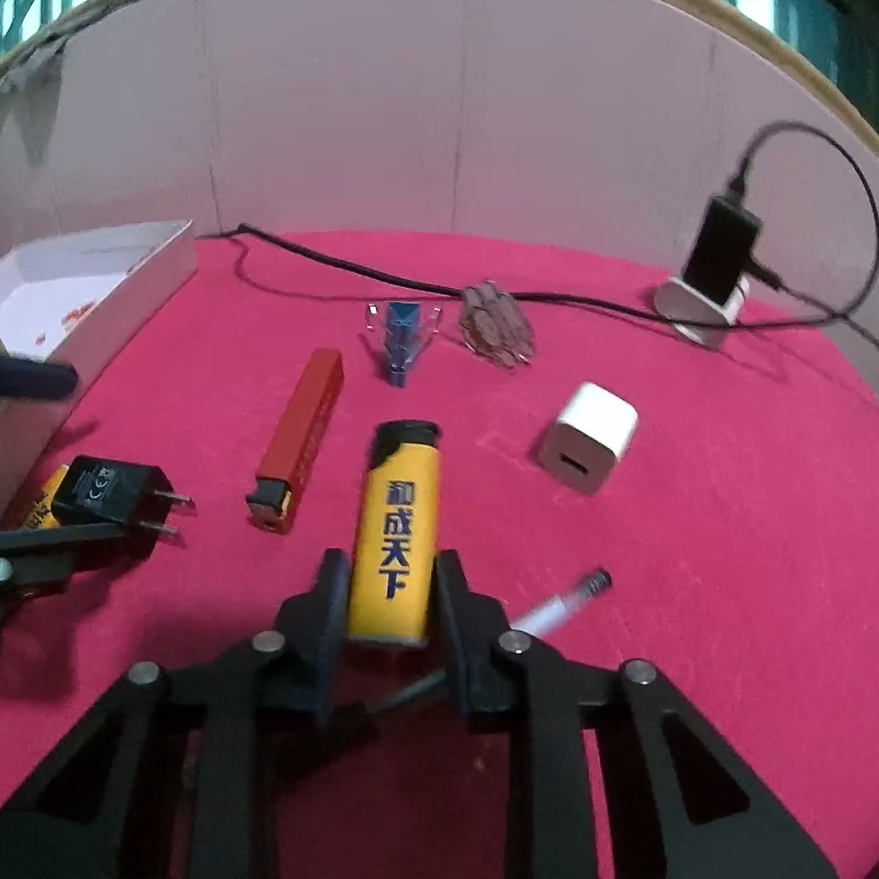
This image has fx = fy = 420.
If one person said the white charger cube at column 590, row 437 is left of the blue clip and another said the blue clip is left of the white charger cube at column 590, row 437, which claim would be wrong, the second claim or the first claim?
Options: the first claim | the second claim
the first claim
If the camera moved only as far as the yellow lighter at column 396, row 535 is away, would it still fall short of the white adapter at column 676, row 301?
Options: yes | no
yes
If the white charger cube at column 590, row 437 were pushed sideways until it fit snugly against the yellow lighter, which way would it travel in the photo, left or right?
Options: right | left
left
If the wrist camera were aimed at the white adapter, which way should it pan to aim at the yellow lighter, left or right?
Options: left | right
left
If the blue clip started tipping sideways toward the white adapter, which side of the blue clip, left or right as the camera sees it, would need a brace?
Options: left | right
right
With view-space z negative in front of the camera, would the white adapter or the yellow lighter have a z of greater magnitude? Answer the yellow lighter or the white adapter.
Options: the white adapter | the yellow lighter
the white adapter
